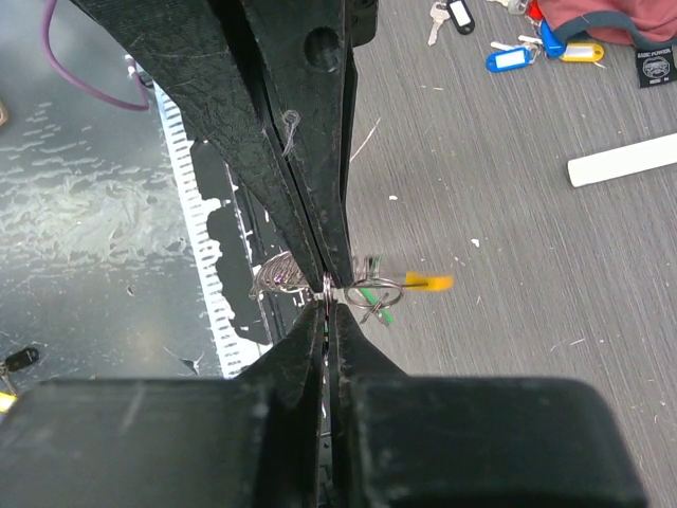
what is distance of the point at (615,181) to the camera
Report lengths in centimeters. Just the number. 45.2
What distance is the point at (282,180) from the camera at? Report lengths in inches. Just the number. 4.3
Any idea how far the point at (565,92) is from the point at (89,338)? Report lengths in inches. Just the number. 25.4
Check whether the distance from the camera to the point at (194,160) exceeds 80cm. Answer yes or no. no
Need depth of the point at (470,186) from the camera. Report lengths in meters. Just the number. 0.473
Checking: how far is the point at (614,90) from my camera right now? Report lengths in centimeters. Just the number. 45.6
